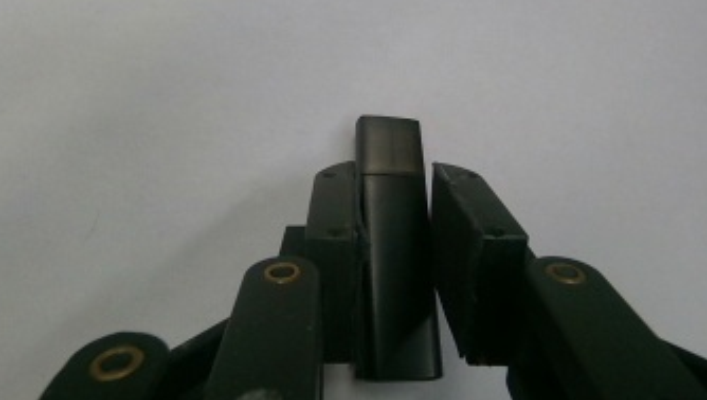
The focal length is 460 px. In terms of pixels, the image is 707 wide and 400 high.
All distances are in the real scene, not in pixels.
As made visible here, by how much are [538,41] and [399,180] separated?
0.278ft

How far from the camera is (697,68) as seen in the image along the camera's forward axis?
0.500ft

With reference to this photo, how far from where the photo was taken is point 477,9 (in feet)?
0.473

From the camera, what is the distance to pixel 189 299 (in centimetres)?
10.1

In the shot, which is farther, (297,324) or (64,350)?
(64,350)

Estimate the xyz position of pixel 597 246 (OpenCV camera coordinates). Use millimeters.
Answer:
(66, 13, 124)

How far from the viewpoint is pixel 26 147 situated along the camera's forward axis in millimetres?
105

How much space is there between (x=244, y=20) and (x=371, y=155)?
0.063 meters

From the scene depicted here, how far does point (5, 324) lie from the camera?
0.093m

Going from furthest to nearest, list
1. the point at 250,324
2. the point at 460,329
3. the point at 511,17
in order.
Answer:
1. the point at 511,17
2. the point at 460,329
3. the point at 250,324

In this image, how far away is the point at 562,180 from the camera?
12.9cm

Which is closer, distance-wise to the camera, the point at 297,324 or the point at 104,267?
the point at 297,324

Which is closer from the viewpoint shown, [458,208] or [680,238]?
[458,208]

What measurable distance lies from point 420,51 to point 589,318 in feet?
0.305

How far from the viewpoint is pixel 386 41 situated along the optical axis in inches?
5.26

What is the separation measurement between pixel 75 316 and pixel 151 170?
3.6 cm

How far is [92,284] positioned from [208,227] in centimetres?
2.7

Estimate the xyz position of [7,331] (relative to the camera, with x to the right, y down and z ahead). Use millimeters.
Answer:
(-71, 27, 93)

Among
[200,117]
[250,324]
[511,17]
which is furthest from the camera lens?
[511,17]

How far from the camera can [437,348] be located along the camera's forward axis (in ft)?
0.280

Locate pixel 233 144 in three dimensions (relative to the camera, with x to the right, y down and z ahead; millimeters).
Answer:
(-30, -14, 115)

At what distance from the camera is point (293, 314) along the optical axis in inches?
2.55
